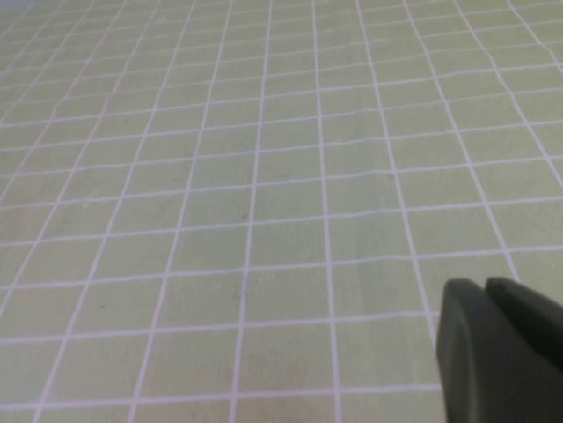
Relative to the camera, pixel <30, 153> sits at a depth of 48.2 cm.
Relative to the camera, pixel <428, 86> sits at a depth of 48.1 cm.
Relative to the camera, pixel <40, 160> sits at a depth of 47.0 cm.
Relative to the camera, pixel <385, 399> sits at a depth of 25.8 cm.
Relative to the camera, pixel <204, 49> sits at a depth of 61.5 cm.
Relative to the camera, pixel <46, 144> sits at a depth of 49.0 cm.
